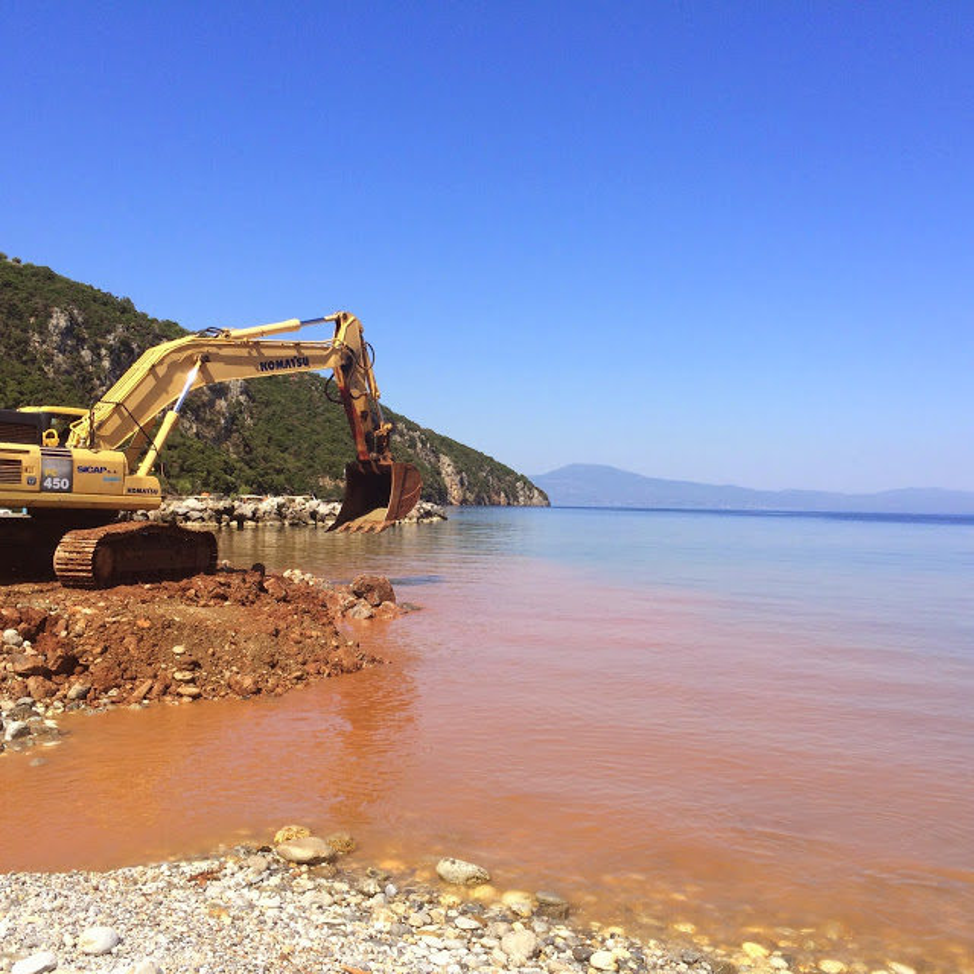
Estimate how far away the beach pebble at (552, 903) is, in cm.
506.2
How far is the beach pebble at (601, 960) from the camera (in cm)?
441.8
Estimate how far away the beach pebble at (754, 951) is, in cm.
466.8
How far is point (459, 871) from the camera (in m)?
5.359
